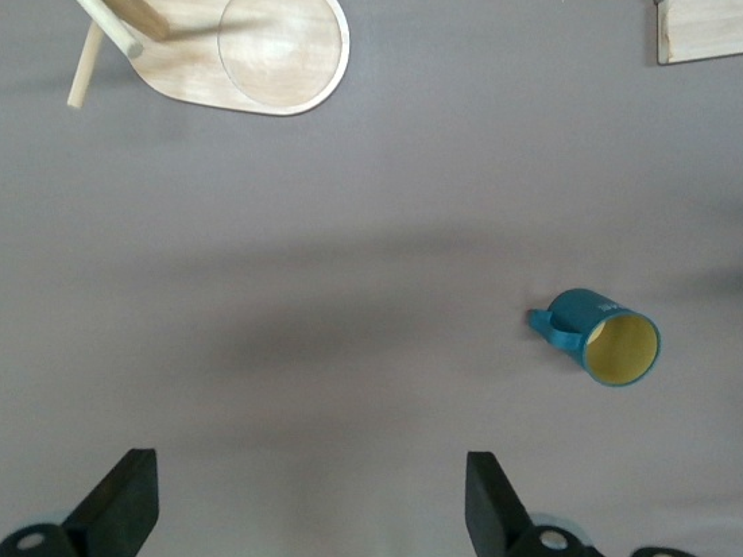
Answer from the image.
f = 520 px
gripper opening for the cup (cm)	7.2
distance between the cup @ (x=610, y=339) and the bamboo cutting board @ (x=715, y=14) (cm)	34.5
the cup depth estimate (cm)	55.4
